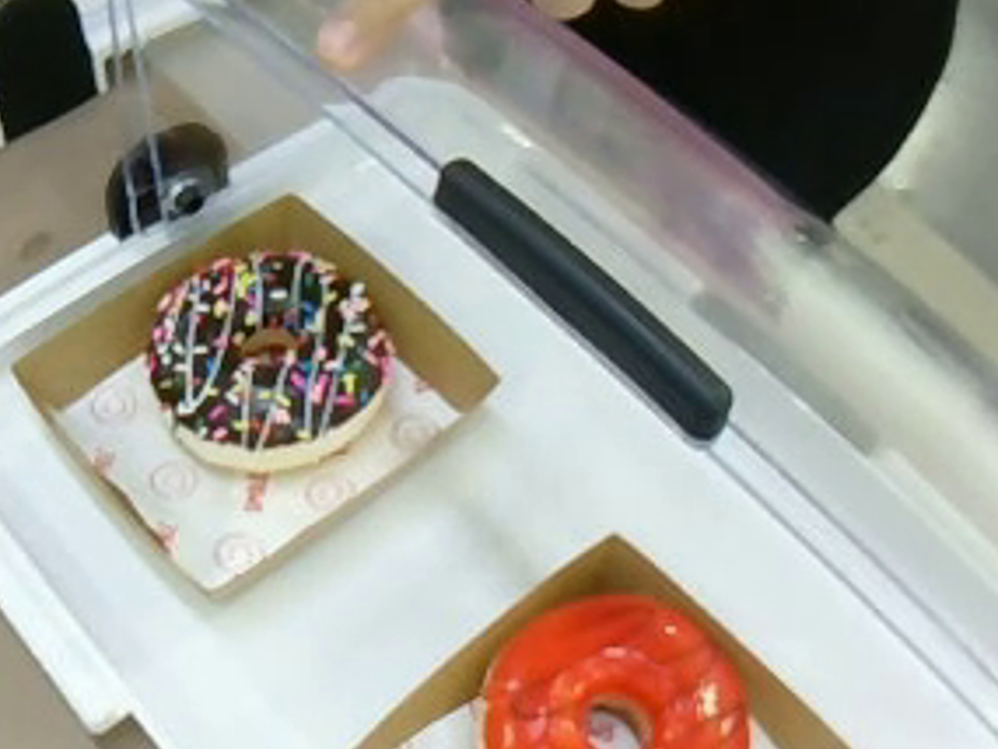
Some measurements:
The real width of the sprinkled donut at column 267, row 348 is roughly nine centimetres.
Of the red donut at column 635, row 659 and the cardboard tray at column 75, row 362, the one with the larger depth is the cardboard tray.
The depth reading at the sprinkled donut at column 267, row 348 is forty-eight centimetres.
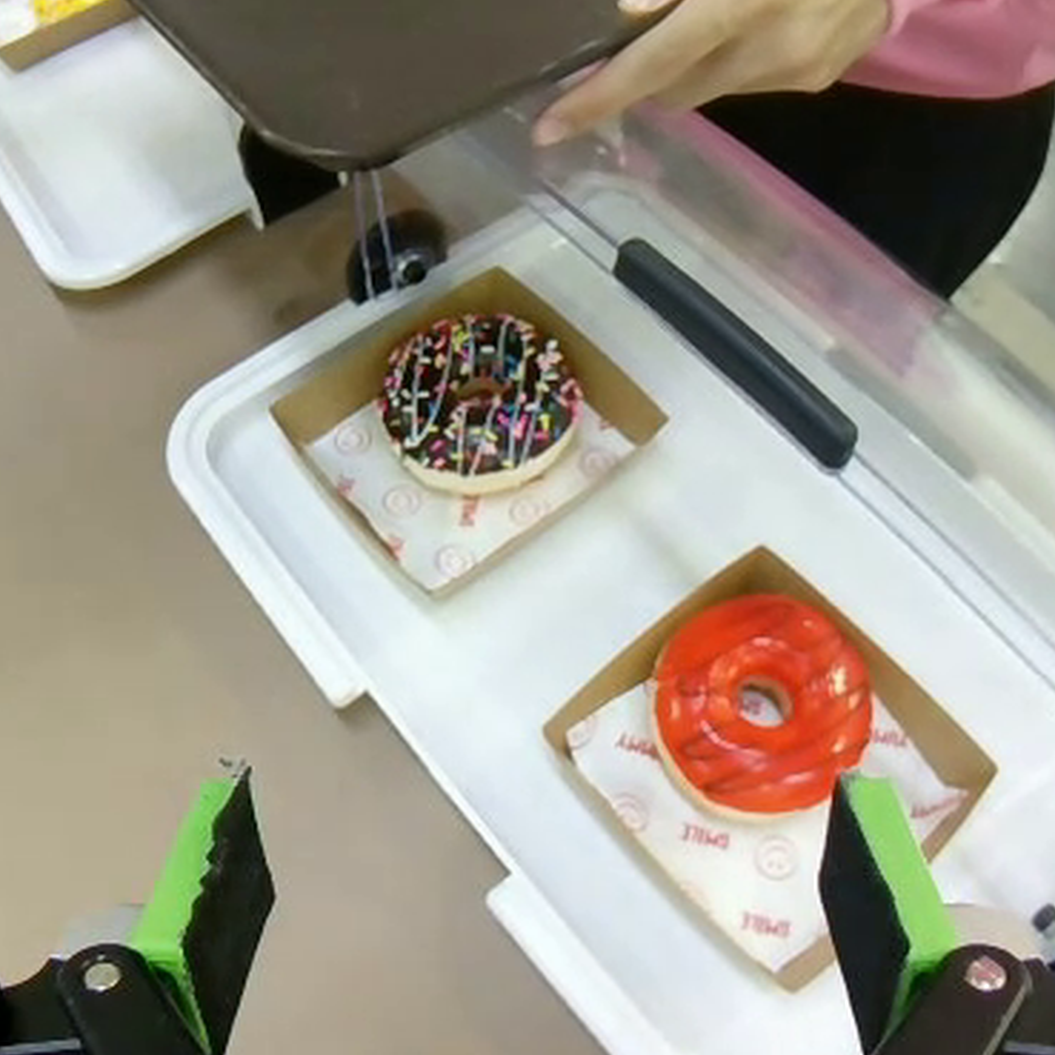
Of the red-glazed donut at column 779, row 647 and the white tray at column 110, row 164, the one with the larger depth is the white tray.
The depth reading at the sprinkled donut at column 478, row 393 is forty-eight centimetres.
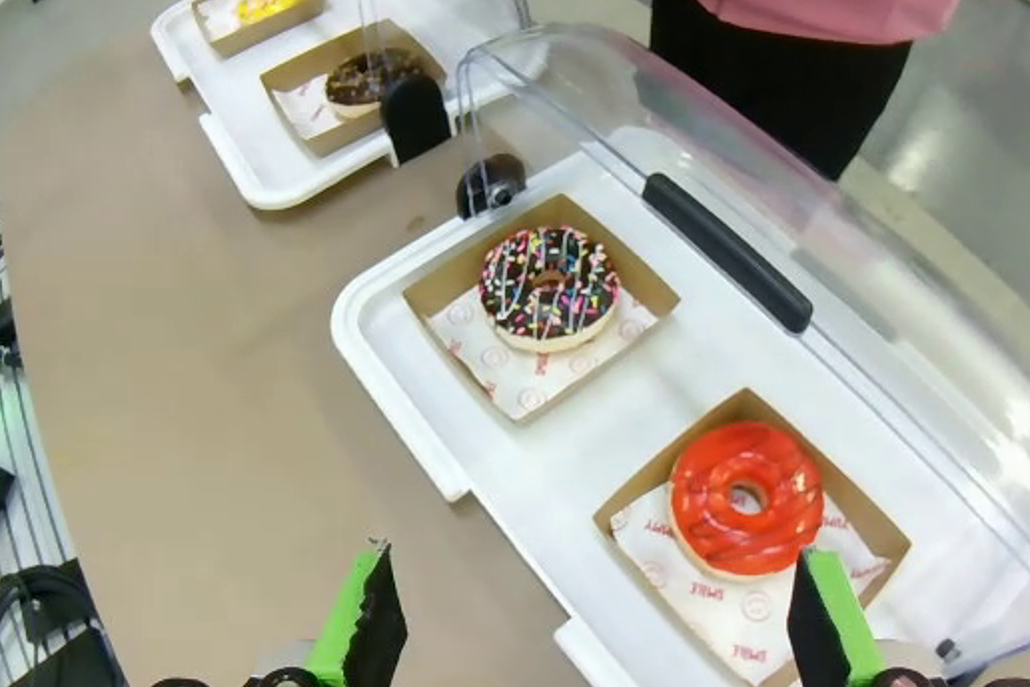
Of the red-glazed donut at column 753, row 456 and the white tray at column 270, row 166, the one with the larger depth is the white tray.
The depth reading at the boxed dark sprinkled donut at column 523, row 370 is forty-eight centimetres.
